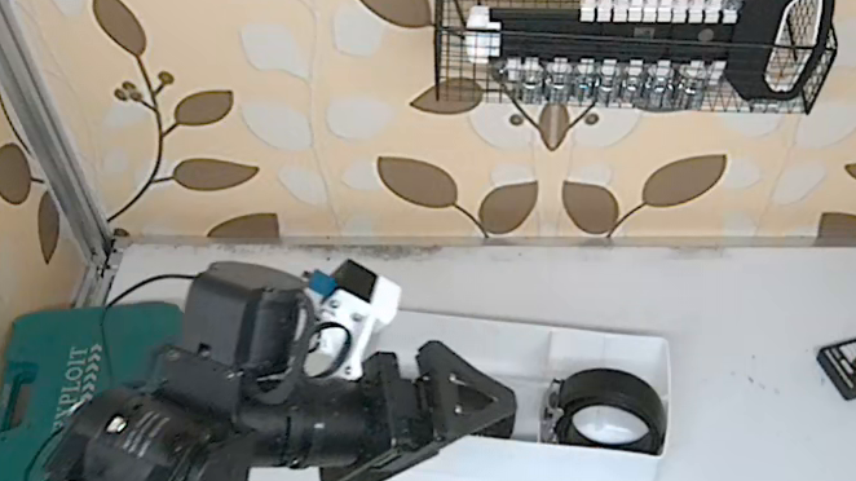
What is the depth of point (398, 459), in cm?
59.3
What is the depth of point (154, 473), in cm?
47.2
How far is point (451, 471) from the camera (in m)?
0.833
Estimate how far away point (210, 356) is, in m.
0.524
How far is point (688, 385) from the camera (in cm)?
110.6
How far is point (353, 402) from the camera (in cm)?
59.9
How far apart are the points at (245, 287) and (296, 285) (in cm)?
3.6
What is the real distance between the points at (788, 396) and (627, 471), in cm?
24.2
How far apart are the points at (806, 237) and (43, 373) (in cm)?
95.0
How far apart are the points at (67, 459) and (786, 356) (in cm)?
85.2
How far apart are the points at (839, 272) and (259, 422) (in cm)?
86.6
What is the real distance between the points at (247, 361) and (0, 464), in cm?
59.0
